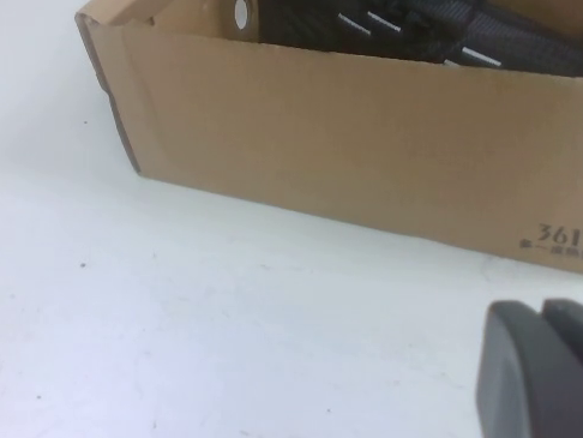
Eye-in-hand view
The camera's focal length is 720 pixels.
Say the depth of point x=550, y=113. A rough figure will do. The camera depth at point x=550, y=113 is 319 millimeters.
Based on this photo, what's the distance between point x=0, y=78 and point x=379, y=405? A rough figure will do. The Euclidean distance from point x=0, y=78 to point x=379, y=405 measures 470 millimeters.
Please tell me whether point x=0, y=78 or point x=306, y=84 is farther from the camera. Looking at point x=0, y=78 and point x=306, y=84, the one further back is point x=0, y=78.
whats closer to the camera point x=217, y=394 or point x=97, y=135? Depth-wise, of point x=217, y=394 and point x=97, y=135, the nearer is point x=217, y=394.
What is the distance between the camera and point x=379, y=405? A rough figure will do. Point x=379, y=405 is at a depth of 349 millimeters.
